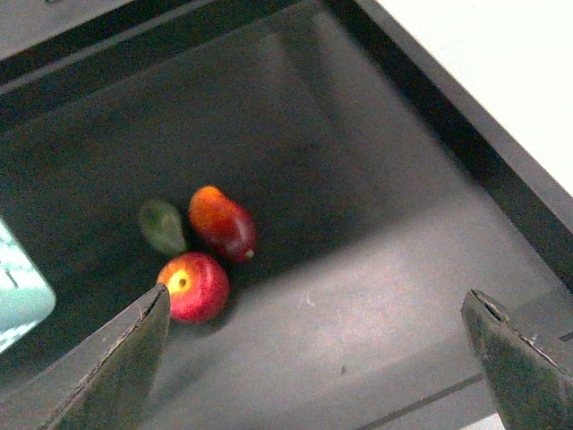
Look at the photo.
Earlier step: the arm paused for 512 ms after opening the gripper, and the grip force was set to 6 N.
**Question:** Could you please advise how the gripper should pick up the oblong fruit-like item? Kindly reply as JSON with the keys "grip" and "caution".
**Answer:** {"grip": "close the fingers gently across its narrower sides", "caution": "avoid knocking the neighbouring items or squeezing too hard"}

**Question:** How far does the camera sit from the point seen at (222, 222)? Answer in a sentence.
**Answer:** The picture puts the point seen at (222, 222) at a depth of 0.425 metres.

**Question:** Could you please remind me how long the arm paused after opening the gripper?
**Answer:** 512 ms

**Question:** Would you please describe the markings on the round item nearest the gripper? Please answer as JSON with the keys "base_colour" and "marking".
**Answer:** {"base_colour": "red", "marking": "a paler yellowish patch on one side"}

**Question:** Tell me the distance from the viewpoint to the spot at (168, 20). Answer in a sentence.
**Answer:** The picture puts the spot at (168, 20) at a depth of 0.636 metres.

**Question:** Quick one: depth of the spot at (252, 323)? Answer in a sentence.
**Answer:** In this image, the depth of the spot at (252, 323) is roughly 0.412 metres.

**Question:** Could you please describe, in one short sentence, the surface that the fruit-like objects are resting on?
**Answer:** They are resting on the smooth, dark grey base of what looks like an open drawer or tray.

